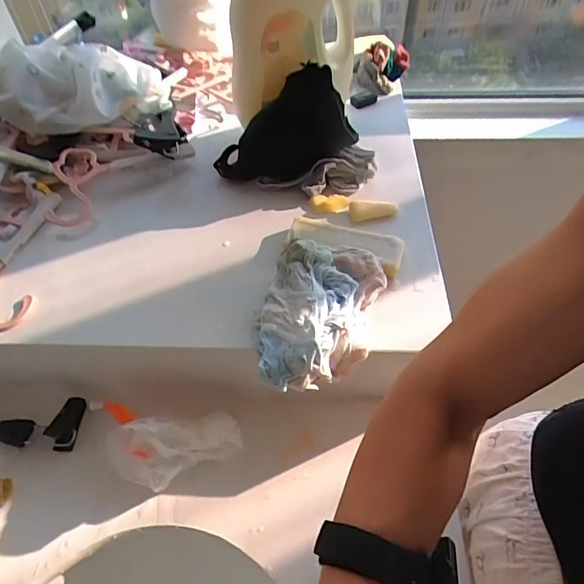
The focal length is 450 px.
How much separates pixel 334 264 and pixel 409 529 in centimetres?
25.9

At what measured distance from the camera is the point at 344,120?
1.931ft

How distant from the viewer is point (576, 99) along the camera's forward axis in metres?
1.026

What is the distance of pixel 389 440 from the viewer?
11.51 inches

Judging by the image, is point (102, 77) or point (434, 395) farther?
point (102, 77)

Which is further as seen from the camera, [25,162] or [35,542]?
[25,162]

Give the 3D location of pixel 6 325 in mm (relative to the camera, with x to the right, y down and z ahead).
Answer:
(-297, 35, 468)

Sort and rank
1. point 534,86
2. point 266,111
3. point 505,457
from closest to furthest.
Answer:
point 505,457
point 266,111
point 534,86

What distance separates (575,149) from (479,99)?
24.4 cm

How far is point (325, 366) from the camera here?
0.425 metres

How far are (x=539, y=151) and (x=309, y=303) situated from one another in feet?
2.857

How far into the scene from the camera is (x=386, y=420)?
0.995ft

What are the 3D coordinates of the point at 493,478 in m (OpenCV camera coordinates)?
(0.181, 0.167, 0.405)

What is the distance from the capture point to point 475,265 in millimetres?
1171

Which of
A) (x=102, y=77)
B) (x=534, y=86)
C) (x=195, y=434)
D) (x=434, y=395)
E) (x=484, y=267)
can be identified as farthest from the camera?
(x=484, y=267)

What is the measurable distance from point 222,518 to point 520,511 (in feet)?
0.866

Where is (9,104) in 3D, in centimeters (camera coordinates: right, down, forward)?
(-37.0, -24.6, 59.0)

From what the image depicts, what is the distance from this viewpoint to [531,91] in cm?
100.6

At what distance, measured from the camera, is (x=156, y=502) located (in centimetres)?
44.6

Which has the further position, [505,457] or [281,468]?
[281,468]

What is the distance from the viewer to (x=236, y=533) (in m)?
0.428

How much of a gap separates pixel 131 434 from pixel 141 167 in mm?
372

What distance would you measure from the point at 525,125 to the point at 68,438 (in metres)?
1.068
